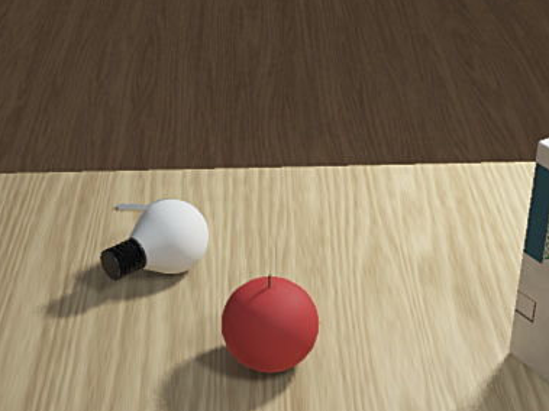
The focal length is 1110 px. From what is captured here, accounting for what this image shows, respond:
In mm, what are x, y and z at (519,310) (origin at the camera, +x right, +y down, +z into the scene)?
(168, 72, 771)

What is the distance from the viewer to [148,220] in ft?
2.79

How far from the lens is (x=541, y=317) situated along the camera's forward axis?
0.75m

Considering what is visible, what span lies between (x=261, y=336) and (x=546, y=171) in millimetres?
212

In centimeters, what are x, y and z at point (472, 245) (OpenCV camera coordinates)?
(16.1, 3.3, 91.2)

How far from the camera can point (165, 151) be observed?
2849mm

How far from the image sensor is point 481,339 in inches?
31.77

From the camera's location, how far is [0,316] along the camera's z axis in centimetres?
83.2

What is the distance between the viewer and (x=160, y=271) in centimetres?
86.1

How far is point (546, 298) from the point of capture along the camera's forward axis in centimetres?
74.3

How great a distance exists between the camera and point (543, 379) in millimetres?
769

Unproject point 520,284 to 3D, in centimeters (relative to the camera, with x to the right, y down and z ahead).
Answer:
(16.7, 5.4, 76.1)

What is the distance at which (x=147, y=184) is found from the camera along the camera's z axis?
1.00 m
